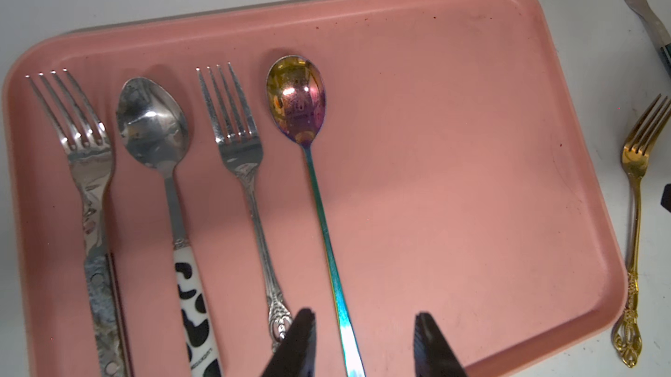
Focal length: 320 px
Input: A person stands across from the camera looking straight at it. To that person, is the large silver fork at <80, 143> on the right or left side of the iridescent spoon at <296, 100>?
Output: Right.
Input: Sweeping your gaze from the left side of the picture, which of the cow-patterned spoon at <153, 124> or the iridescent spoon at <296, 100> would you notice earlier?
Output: The cow-patterned spoon.
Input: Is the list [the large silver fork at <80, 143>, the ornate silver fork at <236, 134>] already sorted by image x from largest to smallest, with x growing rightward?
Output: No.
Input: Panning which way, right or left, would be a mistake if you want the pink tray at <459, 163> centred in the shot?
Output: Left.
